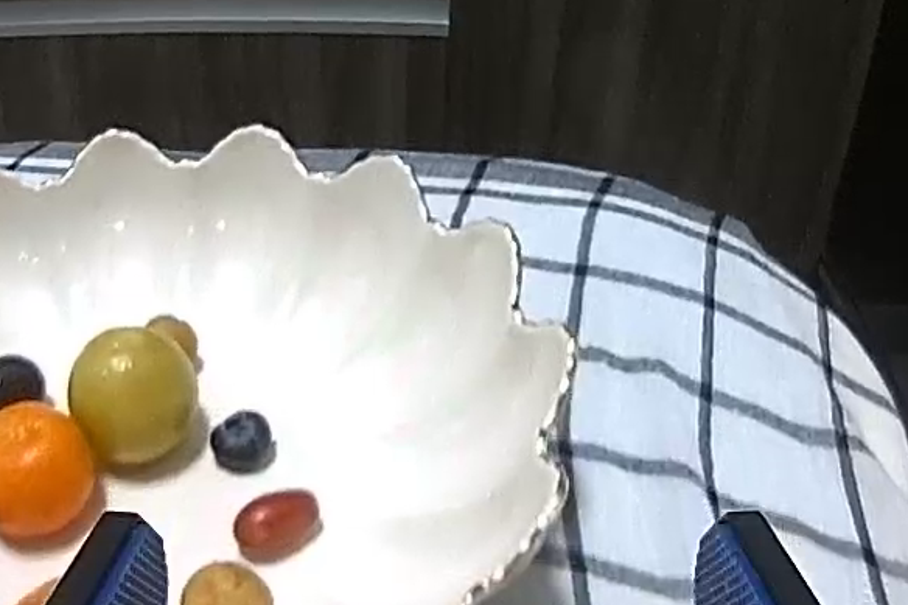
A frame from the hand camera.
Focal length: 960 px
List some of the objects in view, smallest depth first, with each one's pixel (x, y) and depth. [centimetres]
- green round fruit: [132, 391], 30.5 cm
- dark blueberry: [241, 442], 32.0 cm

